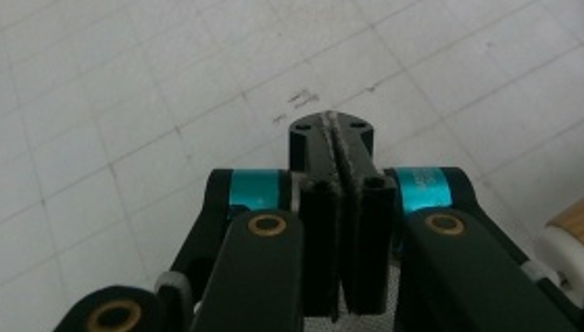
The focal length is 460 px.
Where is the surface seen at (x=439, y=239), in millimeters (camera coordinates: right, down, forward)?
(21, 10, 66)

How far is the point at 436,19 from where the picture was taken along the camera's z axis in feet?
0.47

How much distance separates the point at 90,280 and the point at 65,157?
4.2 cm

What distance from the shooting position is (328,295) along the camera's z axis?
0.265 ft

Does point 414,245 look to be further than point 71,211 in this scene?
No

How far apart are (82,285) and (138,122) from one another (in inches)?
2.05

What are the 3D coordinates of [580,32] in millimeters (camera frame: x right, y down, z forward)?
(85, -39, 133)

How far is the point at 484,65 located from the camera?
0.13 meters

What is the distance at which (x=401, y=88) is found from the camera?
136 millimetres

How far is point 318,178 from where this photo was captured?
0.261ft

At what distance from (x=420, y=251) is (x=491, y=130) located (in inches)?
2.99

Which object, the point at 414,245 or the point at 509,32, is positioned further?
the point at 509,32

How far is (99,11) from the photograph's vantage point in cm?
16.7

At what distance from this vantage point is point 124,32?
16.1cm

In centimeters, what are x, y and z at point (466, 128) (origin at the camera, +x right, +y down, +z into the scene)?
(4.9, -1.1, 12.8)

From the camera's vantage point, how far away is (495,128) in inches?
5.00

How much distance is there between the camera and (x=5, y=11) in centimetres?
17.6

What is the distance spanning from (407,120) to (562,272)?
0.06 meters

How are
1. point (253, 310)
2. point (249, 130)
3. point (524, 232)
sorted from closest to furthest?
point (253, 310) < point (524, 232) < point (249, 130)

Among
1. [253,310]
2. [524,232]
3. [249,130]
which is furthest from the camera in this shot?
[249,130]

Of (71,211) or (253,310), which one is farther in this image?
(71,211)

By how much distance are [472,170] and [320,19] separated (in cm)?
6.8

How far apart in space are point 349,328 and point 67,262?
0.08 metres
